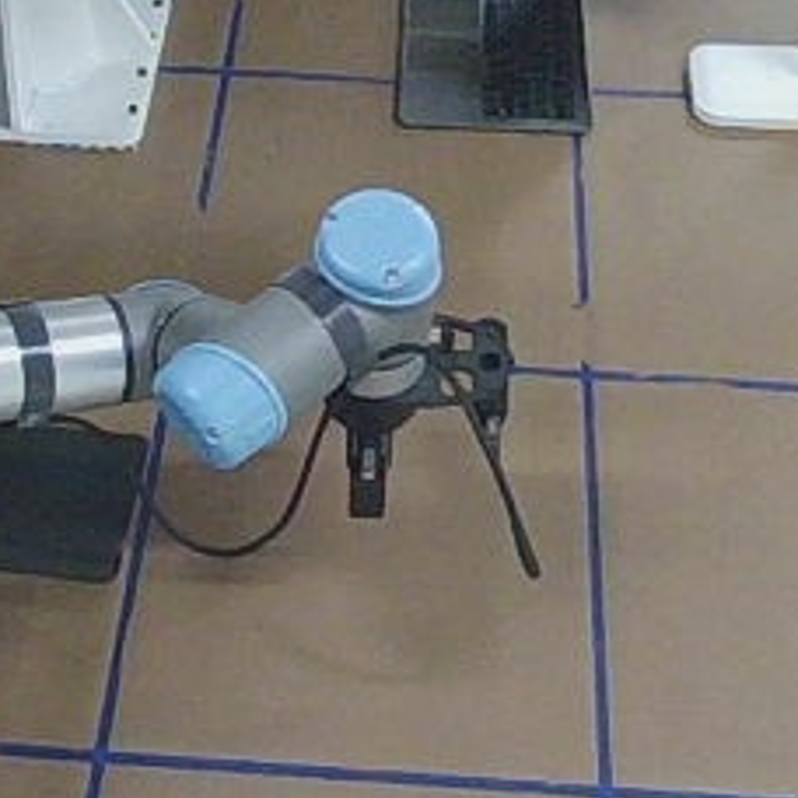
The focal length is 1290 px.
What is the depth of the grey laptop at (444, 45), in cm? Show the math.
Actual size ≈ 10.1 cm
Edge pixels: (400, 45), (488, 45)
Size in the image = 488 - 400 = 88 px
Distance = focal length · actual size / size in the image = 1290 · 10.1 / 88 = 148.1 cm
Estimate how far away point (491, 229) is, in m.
1.35
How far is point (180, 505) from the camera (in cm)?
115.5
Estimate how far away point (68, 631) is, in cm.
108.5
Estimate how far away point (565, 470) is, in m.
1.18
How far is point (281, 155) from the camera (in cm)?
140.4
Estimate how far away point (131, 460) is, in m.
1.18
